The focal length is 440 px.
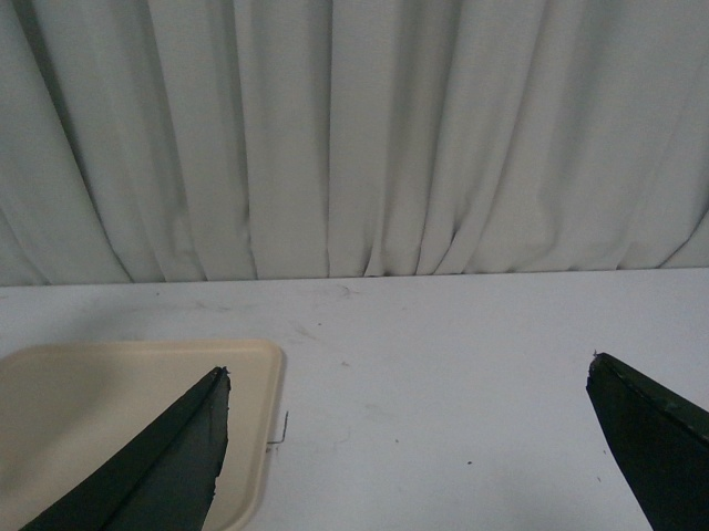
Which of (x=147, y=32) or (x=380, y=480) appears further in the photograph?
(x=147, y=32)

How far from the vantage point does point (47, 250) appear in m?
0.561

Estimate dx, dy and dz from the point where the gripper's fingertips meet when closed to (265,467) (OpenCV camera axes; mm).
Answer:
(-82, 141, 263)

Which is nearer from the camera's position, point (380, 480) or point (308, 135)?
point (380, 480)

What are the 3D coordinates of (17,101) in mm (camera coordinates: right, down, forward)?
(-347, -175, 449)

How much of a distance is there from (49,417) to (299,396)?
23.4 cm

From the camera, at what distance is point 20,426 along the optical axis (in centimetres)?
40.1

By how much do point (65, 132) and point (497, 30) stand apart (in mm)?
472

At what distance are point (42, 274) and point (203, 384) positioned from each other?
2.111ft

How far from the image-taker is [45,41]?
1.424ft

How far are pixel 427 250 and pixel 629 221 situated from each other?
0.871 feet

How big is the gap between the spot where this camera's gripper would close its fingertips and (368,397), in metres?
0.344

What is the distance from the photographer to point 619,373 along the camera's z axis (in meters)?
0.089

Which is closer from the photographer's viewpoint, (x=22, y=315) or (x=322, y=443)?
(x=322, y=443)

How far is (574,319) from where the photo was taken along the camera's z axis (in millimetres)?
535

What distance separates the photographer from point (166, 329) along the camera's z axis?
20.72 inches

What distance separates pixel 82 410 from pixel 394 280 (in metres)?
0.393

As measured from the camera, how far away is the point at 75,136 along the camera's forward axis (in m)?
0.484

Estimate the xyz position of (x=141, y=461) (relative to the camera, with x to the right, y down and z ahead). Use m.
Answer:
(-0.034, 0.031, 0.070)

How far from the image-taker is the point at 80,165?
19.91 inches

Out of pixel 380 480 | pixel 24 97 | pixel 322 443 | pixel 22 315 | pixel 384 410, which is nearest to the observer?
pixel 380 480

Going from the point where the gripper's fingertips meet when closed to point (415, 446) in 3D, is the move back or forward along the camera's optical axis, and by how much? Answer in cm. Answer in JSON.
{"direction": "forward", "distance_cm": 28.1}

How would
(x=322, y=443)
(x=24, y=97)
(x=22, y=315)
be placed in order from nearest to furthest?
(x=322, y=443)
(x=24, y=97)
(x=22, y=315)

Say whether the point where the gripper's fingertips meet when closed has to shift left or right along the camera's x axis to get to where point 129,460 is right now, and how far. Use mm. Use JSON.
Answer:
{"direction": "left", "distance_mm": 44}

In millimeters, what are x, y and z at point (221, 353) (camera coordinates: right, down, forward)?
(-148, 91, 487)

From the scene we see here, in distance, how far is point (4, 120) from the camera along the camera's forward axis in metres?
0.458

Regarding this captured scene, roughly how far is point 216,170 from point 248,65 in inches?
4.88
